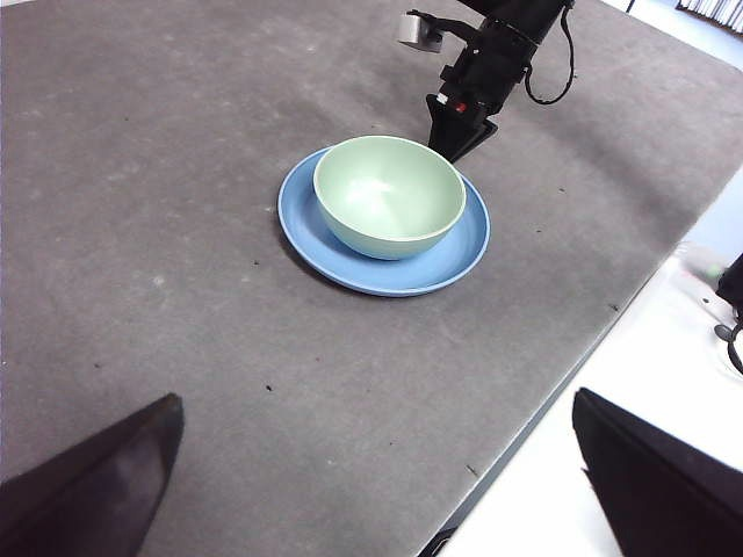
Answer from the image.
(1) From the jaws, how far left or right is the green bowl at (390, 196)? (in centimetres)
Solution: 0.9 to the right
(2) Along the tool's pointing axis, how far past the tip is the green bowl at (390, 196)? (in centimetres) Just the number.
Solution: 41.5
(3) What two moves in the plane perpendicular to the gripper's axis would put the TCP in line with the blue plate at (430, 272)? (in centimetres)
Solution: 4.4 to the right; 9.0 down
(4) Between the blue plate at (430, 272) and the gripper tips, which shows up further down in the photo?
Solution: the gripper tips
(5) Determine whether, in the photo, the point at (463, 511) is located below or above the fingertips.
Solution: below
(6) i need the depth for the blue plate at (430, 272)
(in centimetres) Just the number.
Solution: 47.8
